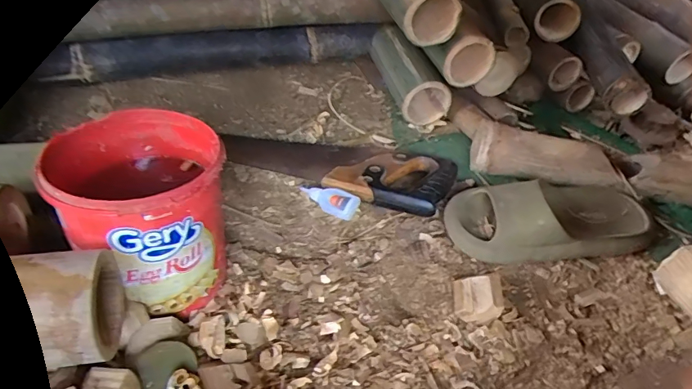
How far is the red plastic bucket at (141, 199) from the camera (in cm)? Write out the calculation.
Endpoints: (153, 109), (153, 315)
Real span ≈ 19.5 cm
Span in the image = 315 - 109 = 206 px
Focal length ≈ 470 px
Distance from the camera = focal length × real span / span in the image = 470 × 19.5 / 206 = 44.5 cm
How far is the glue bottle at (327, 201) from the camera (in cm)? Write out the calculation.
Endpoints: (300, 187), (357, 211)
Real span ≈ 7.6 cm
Span in the image = √((357 - 300)² + (211 - 187)²) = 62 px
Distance from the camera = focal length × real span / span in the image = 470 × 7.6 / 62 = 57.6 cm
